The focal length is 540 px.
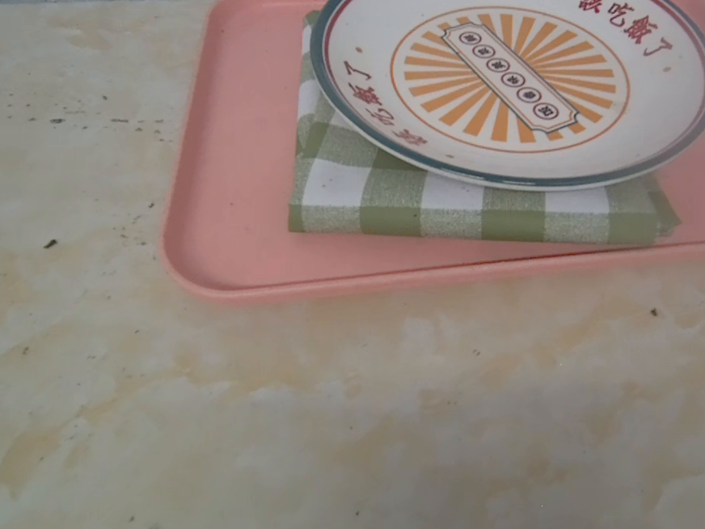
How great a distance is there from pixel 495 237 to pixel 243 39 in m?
0.203

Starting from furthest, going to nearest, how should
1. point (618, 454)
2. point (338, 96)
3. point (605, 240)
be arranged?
point (338, 96), point (605, 240), point (618, 454)

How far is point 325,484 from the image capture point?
18.3cm

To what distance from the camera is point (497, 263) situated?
20.5 centimetres

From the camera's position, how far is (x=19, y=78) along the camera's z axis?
1.062 ft

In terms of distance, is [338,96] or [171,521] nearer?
[171,521]

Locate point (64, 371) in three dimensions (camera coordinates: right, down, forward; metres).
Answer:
(-0.099, 0.035, 0.218)

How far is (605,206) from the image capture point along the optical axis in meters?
0.192

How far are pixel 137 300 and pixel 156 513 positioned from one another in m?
0.078

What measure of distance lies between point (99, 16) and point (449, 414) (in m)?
0.309

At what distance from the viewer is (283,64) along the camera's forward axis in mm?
313

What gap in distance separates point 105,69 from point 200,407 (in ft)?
0.673

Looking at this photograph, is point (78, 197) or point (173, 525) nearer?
point (173, 525)

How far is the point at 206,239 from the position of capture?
0.243m

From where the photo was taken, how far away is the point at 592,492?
0.170 metres

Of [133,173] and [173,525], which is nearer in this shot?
[173,525]

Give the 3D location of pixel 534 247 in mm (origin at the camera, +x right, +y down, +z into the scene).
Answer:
(77, -6, 216)

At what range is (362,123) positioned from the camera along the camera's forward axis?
0.221 meters

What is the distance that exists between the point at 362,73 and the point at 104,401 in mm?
166

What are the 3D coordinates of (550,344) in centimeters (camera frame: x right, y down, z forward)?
(7.7, 2.9, 20.0)

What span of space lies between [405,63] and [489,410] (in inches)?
6.43

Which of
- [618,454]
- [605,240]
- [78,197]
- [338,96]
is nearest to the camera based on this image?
[618,454]

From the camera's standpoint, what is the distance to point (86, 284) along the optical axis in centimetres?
23.9
